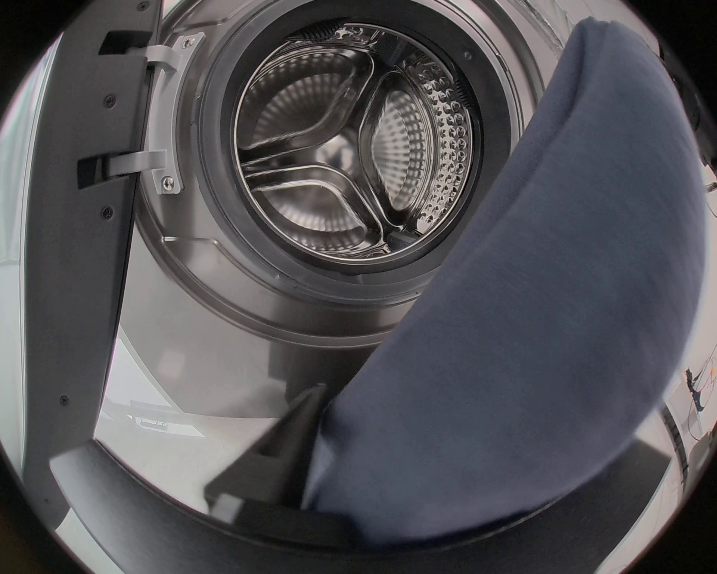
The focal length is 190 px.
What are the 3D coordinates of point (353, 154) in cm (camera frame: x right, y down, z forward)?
(-1.0, -28.0, 36.4)

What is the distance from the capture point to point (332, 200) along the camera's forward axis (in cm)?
42.2

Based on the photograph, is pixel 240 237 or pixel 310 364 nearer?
pixel 240 237

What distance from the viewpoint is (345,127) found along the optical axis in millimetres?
325

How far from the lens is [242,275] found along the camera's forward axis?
161 millimetres

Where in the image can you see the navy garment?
(538, 299)

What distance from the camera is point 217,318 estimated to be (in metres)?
0.168

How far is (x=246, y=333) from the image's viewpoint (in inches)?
7.38

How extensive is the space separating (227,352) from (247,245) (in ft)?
0.442

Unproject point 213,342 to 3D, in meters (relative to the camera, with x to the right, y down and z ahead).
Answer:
(-0.162, 0.062, 0.181)

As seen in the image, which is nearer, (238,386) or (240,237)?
(240,237)

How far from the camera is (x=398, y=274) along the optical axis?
0.230 metres

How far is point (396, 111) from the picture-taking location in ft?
1.122

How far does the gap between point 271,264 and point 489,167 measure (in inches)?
10.82

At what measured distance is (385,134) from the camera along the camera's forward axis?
362mm

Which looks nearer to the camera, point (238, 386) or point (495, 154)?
point (495, 154)

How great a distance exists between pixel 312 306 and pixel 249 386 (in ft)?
0.556

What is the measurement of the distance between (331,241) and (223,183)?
34.9 centimetres

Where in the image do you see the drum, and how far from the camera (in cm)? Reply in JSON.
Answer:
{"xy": [336, 150], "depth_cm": 35.1}
